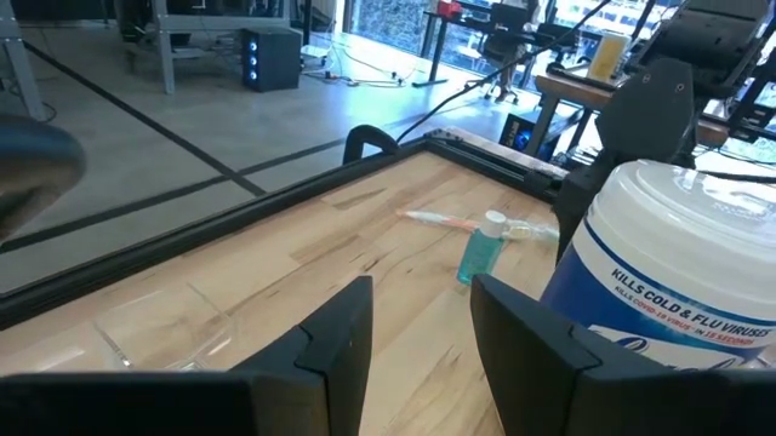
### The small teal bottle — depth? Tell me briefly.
Roughly 41 centimetres.

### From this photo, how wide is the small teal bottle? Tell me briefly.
About 3 centimetres, judging by the image.

